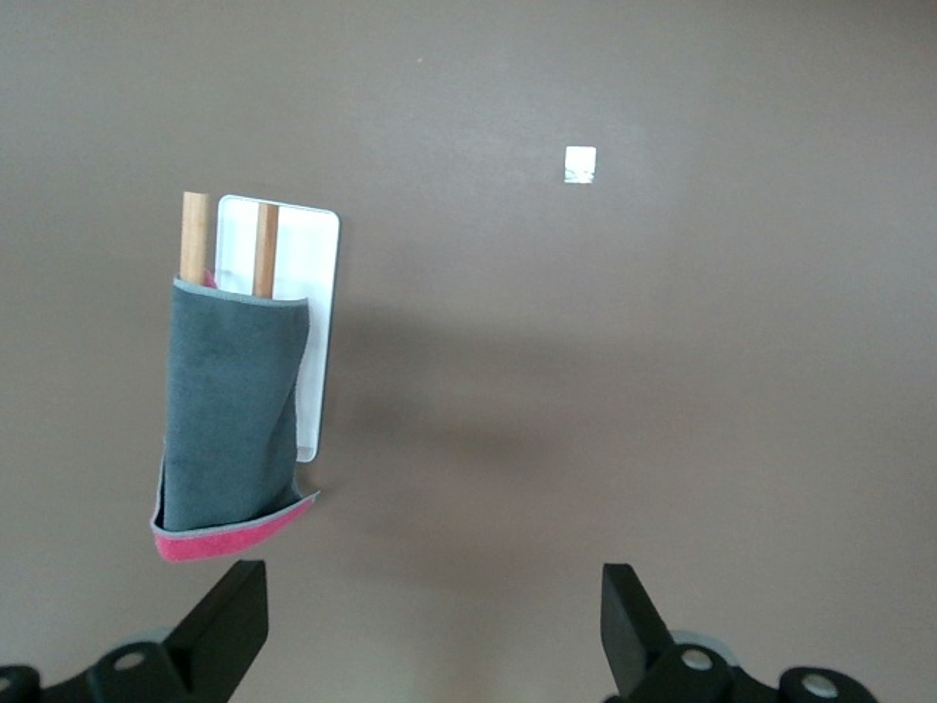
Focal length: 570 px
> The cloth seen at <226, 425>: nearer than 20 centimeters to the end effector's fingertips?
No.
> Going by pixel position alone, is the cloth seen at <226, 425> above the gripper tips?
Yes.
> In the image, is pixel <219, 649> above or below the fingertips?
Below.
